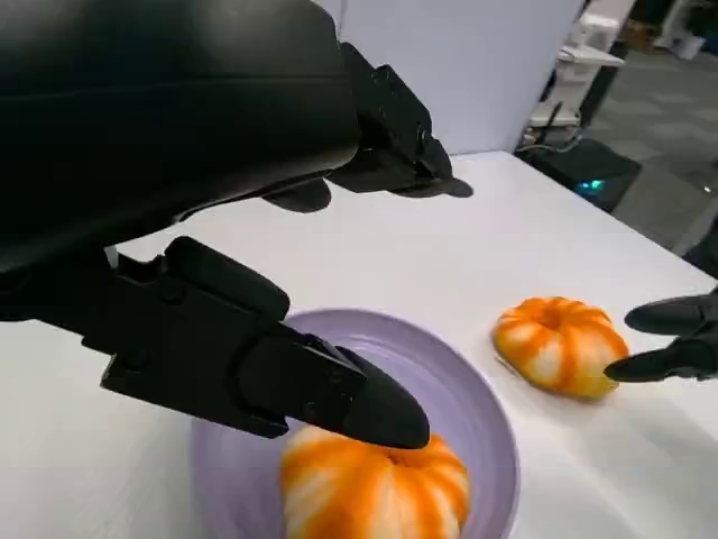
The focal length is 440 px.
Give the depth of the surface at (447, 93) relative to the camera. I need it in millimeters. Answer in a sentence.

The camera sees the surface at (447, 93) at a depth of 565 mm.

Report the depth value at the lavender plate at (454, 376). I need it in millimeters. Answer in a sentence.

The photo places the lavender plate at (454, 376) at a depth of 318 mm.

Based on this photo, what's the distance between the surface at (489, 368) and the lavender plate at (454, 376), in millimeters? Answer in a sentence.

A straight line from the surface at (489, 368) to the lavender plate at (454, 376) would be 48 mm long.

